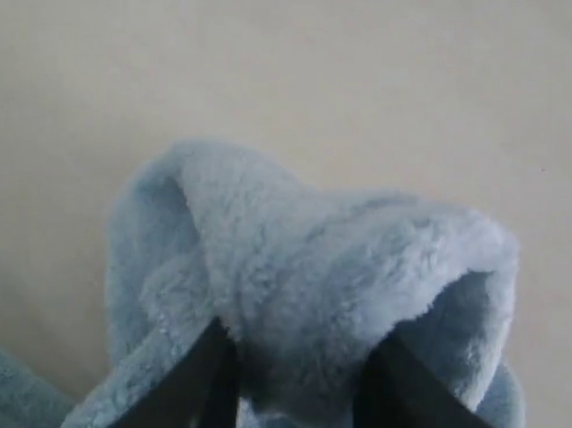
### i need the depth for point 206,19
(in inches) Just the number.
13.8

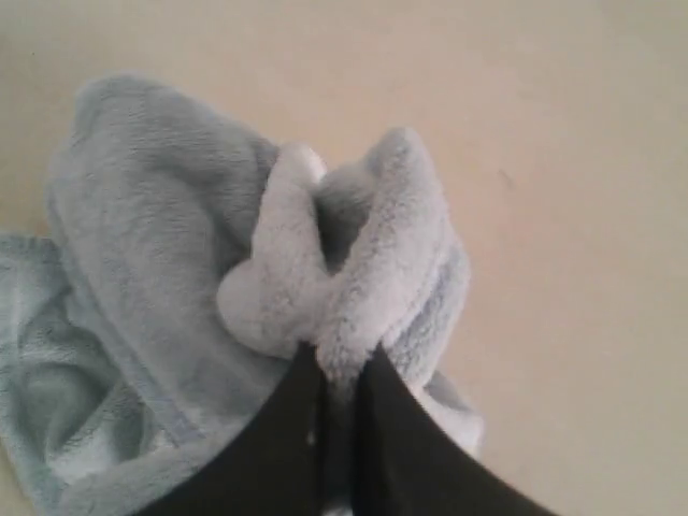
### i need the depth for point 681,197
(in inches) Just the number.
15.2

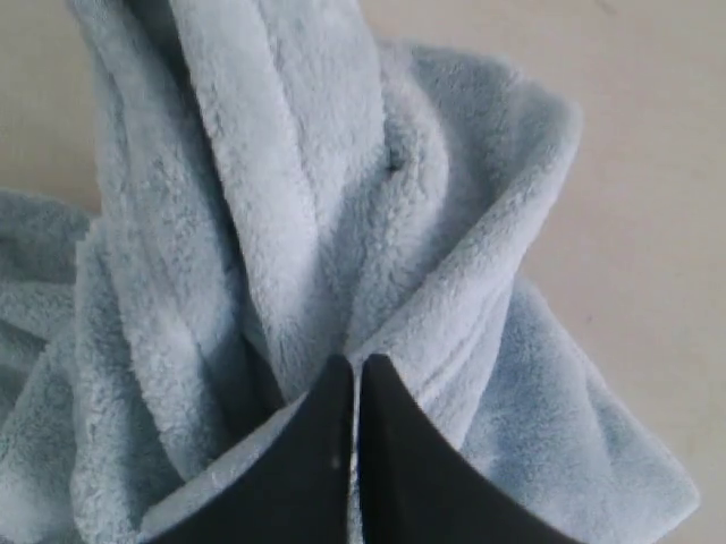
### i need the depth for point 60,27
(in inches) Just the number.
10.1

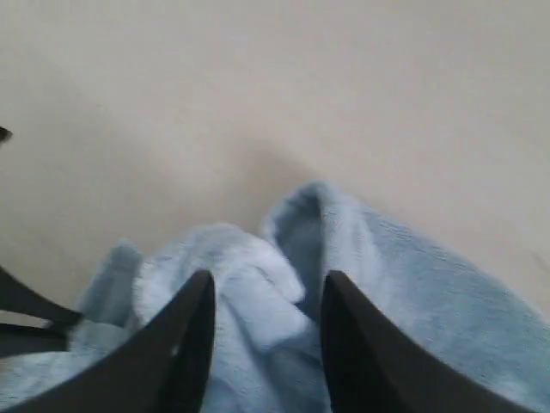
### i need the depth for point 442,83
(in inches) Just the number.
13.6

